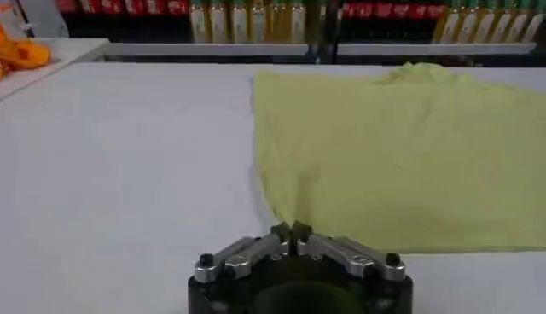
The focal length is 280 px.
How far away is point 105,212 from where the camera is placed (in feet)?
0.789

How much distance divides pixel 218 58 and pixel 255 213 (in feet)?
3.653

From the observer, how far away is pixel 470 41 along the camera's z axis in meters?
1.165

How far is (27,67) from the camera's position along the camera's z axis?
1.792 feet

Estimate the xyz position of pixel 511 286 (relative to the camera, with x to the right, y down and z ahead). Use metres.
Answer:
(0.168, 0.089, 0.198)

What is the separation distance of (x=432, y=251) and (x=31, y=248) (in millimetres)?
307

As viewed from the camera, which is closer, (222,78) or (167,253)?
(167,253)

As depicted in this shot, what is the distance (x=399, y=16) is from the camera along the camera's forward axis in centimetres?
108.1

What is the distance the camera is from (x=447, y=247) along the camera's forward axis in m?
0.223

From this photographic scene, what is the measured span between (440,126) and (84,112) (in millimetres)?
502

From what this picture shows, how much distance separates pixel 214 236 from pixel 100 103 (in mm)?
326

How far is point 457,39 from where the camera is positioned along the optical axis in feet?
3.785

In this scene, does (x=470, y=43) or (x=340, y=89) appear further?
(x=470, y=43)

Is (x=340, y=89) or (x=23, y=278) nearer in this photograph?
(x=23, y=278)

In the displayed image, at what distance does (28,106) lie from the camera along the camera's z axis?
40.4 centimetres

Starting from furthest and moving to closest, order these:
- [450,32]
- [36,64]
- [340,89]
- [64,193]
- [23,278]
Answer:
[450,32], [36,64], [340,89], [64,193], [23,278]

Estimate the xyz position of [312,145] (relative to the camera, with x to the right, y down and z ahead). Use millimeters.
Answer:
(47, -18, 342)

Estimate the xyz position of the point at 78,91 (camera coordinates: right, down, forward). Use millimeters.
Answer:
(-319, -112, 455)

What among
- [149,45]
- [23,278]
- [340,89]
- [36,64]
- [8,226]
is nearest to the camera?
[23,278]

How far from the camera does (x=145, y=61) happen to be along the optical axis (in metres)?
1.202

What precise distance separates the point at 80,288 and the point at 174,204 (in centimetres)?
9.0

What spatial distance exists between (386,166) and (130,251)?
0.260 m

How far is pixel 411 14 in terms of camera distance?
1.078 meters
